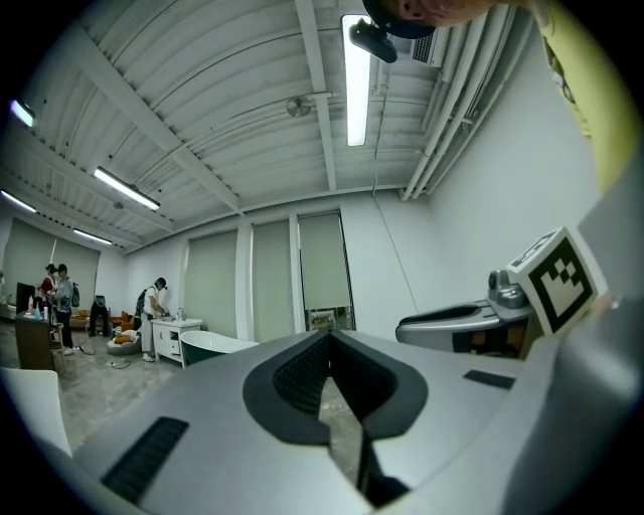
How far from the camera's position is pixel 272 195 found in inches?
93.27

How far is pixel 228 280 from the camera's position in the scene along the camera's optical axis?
8.038 ft

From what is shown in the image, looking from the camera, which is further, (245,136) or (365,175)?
(365,175)

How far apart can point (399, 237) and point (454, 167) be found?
131.9 centimetres

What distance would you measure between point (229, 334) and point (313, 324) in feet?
4.87

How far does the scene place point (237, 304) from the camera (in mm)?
2197

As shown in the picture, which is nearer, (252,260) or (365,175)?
(365,175)

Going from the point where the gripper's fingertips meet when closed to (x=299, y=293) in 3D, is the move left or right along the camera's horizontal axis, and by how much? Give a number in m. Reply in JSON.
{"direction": "left", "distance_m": 0.379}

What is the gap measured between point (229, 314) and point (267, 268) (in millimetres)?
1064

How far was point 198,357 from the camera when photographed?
1.38 meters

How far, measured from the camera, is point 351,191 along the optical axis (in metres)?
2.30

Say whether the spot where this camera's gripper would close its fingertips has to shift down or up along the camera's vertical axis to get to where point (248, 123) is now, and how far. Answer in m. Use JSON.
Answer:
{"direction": "up", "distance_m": 1.476}

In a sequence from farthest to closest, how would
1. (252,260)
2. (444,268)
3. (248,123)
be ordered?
1. (252,260)
2. (444,268)
3. (248,123)

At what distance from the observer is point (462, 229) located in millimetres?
1668

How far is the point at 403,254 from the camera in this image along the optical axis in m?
2.15

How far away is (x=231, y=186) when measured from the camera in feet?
6.87

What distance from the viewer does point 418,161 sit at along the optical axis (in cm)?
192.0

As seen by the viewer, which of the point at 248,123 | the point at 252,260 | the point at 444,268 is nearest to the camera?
the point at 248,123

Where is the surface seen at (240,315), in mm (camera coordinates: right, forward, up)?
(-1316, 2145, -938)

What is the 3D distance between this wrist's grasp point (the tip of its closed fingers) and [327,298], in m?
2.22

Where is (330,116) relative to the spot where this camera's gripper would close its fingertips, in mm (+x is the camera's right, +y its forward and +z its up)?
(60, 1175, 1555)

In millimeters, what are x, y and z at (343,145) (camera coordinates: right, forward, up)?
(246, 1671, 1409)

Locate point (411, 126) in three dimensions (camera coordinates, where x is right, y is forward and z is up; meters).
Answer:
(1.056, 1.360, 1.587)

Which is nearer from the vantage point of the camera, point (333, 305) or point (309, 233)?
point (333, 305)

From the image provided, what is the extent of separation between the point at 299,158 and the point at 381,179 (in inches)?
52.48

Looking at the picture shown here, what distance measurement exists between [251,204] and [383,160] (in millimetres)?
2235

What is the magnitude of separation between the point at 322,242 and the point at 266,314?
1.48m
